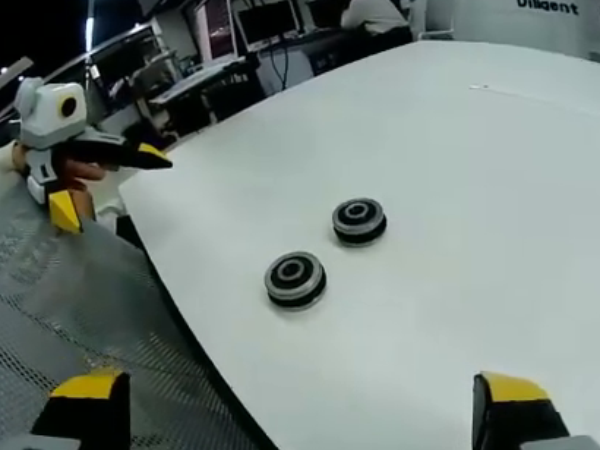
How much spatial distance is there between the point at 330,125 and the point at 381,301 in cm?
34.2

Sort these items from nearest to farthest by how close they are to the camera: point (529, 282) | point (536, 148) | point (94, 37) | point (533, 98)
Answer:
point (529, 282)
point (536, 148)
point (533, 98)
point (94, 37)

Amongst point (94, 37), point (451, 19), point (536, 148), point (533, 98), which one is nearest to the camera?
point (536, 148)

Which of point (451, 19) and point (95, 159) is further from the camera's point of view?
point (451, 19)

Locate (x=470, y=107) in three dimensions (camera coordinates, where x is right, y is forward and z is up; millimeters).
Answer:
(262, 400, 180)

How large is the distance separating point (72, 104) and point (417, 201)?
0.37 metres

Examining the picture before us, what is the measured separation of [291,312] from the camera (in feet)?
0.70

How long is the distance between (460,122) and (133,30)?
4.93m

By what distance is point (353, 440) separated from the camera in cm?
13.2

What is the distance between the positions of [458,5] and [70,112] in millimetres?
2520

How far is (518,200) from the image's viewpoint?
0.23 m

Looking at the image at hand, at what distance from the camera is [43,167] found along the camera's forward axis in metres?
0.24

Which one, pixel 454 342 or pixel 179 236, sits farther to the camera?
pixel 179 236

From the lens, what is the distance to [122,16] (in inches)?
127.12

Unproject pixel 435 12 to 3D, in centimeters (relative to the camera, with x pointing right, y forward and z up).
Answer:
(105.5, 181.7, 164.0)

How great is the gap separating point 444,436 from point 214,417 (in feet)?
0.46

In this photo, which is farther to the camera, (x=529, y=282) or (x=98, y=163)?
(x=98, y=163)

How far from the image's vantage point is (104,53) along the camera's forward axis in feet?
11.13

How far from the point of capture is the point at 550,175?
0.24 meters

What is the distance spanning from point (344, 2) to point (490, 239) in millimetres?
2368

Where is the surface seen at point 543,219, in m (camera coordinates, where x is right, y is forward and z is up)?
(0.205, 0.202, 0.006)

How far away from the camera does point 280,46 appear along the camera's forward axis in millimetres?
2140

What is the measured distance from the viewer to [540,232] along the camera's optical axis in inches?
7.63
